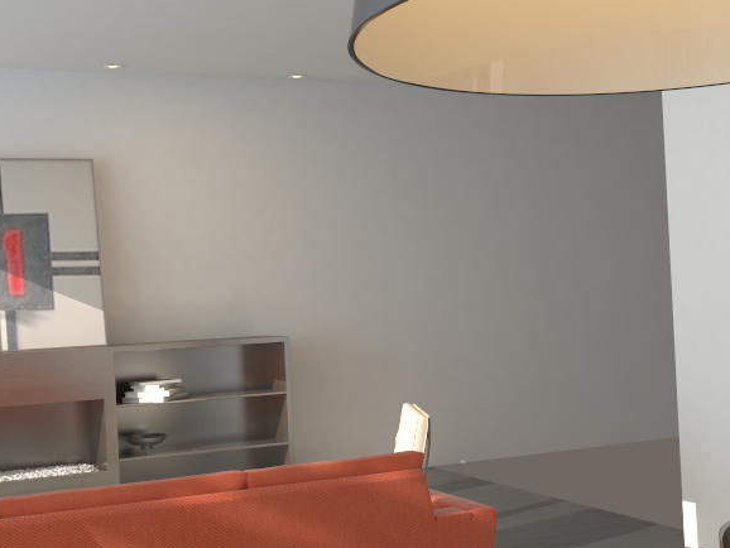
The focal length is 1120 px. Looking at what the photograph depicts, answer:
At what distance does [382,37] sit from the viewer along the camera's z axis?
3.59 feet

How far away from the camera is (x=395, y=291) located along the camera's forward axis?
30.0ft

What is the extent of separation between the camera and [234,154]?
340 inches

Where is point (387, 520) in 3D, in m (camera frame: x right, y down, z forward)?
(0.07, 0.83, 3.74)

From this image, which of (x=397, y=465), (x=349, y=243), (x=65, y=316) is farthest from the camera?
(x=349, y=243)

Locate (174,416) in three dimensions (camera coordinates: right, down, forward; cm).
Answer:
(-139, 104, 821)

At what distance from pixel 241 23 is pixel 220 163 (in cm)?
177

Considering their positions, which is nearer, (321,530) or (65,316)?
(321,530)

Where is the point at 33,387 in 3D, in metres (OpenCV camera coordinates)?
(-2.15, 0.73, 7.32)

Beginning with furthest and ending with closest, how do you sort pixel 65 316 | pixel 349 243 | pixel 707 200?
pixel 349 243 > pixel 65 316 > pixel 707 200

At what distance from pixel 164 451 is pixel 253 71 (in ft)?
9.43

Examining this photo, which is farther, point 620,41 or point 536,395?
point 536,395

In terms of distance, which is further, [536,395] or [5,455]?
[536,395]

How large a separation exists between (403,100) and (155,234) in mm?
2352

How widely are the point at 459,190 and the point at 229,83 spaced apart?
2122 mm

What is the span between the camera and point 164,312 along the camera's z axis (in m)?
8.37

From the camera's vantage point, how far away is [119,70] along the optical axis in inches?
323

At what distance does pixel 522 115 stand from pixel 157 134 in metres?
3.20

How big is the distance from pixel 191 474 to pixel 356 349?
166cm

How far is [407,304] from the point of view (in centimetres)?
917

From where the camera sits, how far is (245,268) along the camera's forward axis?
340 inches

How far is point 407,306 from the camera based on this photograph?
30.1 ft

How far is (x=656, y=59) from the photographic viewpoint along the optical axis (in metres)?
1.25
